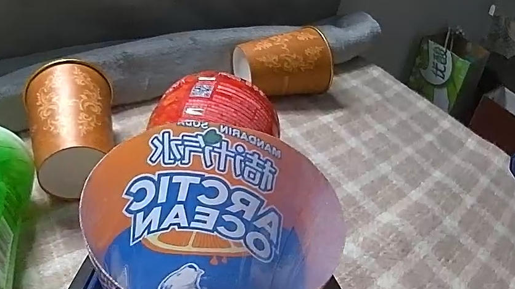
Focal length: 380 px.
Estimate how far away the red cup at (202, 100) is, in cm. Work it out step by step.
True size ≈ 6.6 cm
Edges: (161, 98), (272, 105)
Size in pixels = √((272 - 161)² + (105 - 98)²) = 111 px
Distance from the camera = focal length · true size / size in pixels = 380 · 6.6 / 111 = 22.6 cm
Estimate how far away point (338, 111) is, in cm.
36.5
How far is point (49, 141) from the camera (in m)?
0.222
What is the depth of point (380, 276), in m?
0.217
